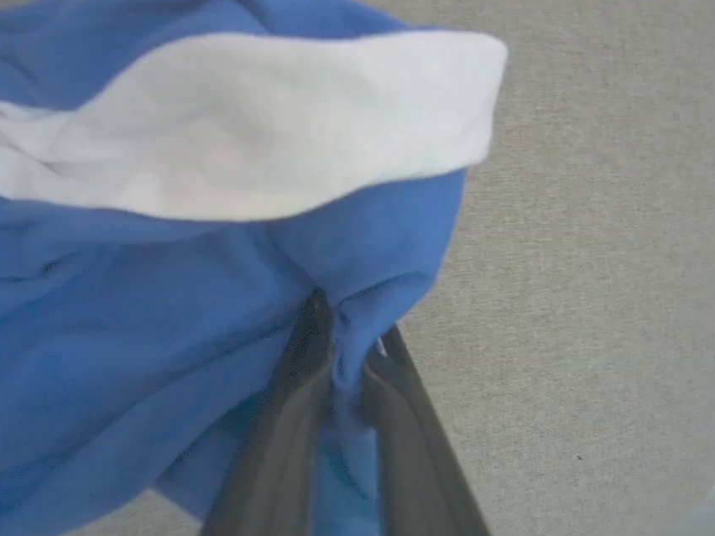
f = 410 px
1. What's the 3D distance pixel (603, 85) to pixel (568, 333) in millimetres? Number only.
117
2. I need the actual distance from pixel (557, 353) to pixel (534, 91), not the on-screen one. I need it in millimetres. Number only.
122
3. Tell me the distance between pixel (699, 125) and pixel (608, 151). I need it in millimetres. Number only.
64
4. Report the depth value at pixel (603, 85). I need it in millimetres. Number only.
195
5. Which one's further back, pixel (699, 125) or pixel (534, 91)?
pixel (699, 125)
